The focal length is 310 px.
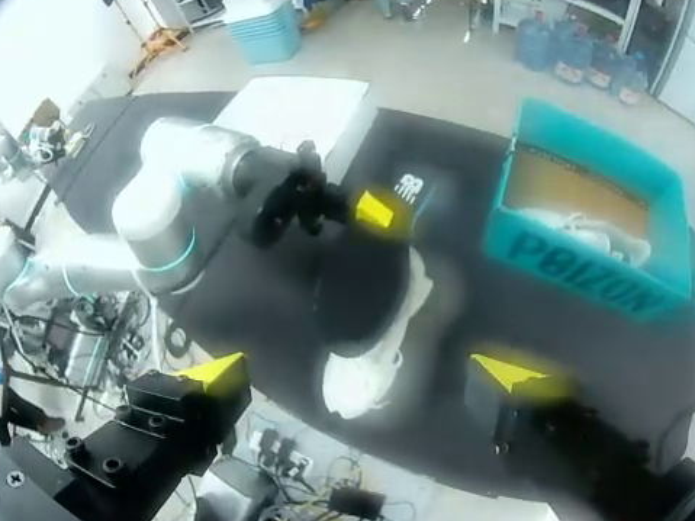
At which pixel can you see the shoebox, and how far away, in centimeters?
(589, 247), 33.2 centimeters

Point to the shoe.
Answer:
[369, 354]

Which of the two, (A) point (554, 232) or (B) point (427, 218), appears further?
(B) point (427, 218)

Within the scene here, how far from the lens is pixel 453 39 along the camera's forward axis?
1.984 metres

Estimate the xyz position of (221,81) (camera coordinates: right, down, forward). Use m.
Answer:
(-1.238, -1.693, 2.406)

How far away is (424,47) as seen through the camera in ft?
6.563

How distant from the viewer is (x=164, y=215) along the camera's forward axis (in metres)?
0.319

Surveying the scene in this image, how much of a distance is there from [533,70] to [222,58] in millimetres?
3067

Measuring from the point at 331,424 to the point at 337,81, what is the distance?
72.9 cm

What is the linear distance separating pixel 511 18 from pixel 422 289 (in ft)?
9.179

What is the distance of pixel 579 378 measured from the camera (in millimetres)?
398

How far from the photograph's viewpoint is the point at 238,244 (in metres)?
0.644

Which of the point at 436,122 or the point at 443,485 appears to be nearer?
the point at 436,122

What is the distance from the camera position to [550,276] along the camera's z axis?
1.496ft

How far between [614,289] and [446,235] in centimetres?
33.5

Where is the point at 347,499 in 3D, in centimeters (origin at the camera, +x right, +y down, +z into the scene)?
(-1.3, 91.3, 90.6)

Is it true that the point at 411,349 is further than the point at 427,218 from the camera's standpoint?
No

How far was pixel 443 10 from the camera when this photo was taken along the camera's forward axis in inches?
87.46

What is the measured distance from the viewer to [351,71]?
2.017 metres
